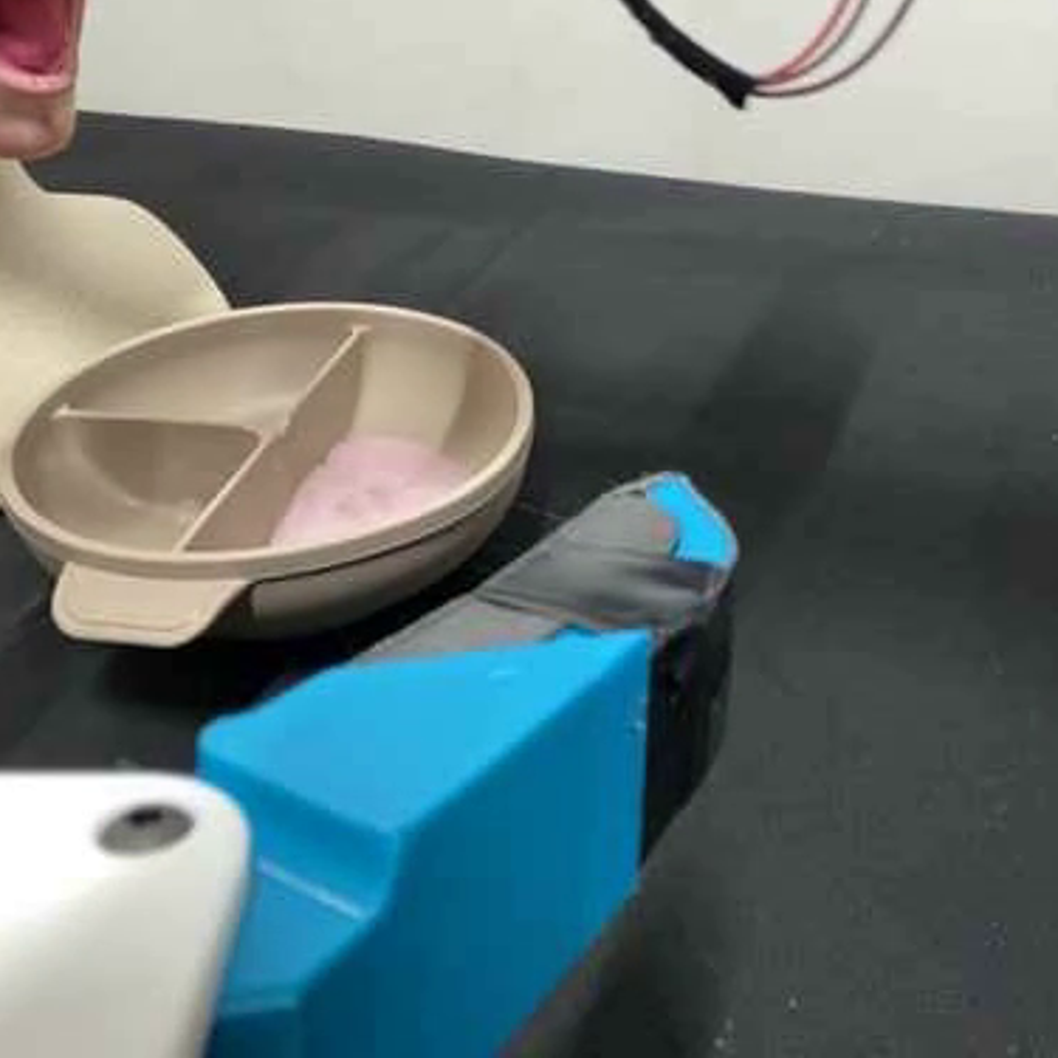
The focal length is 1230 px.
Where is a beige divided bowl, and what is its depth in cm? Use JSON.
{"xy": [156, 472], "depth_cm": 41.6}
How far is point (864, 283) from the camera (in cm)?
54.2
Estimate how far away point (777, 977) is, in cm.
27.4
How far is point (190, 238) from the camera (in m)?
0.61
